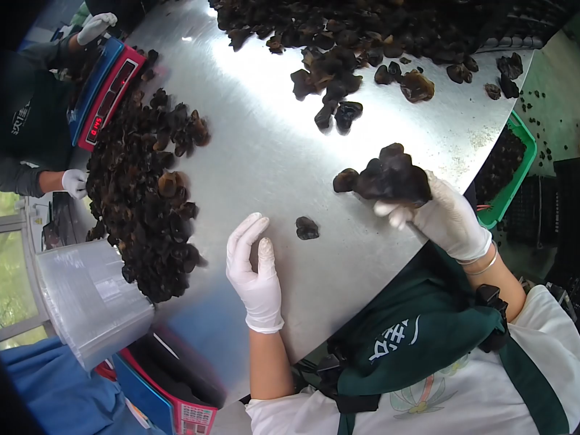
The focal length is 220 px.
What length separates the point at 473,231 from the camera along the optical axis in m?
0.173

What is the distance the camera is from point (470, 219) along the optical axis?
0.170 meters

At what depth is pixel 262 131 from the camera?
0.310m

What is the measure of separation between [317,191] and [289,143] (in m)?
0.078

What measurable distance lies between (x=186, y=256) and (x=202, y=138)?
7.86 inches

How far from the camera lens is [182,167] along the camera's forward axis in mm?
366

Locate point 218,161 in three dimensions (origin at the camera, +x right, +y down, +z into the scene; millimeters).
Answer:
(-116, -90, 337)

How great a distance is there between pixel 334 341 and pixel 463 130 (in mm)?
479

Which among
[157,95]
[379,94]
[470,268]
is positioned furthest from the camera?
[157,95]

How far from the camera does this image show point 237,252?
262 mm

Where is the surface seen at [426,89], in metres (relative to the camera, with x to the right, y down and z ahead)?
(0.180, -0.177, 0.223)

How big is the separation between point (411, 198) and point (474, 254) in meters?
0.106

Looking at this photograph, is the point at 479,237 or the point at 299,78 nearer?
the point at 479,237

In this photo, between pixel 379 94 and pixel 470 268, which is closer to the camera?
pixel 470 268

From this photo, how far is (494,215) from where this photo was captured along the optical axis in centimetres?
65.4

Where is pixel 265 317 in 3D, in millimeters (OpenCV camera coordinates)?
(-35, 133, 274)

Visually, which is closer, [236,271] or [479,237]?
[479,237]

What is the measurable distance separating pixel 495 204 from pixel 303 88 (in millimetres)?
1022

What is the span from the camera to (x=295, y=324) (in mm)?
318

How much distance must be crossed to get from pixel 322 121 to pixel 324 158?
0.052 meters

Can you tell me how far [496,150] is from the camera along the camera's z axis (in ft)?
2.134

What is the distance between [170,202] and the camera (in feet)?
1.144

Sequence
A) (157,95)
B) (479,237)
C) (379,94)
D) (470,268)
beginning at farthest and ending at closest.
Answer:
1. (157,95)
2. (379,94)
3. (470,268)
4. (479,237)
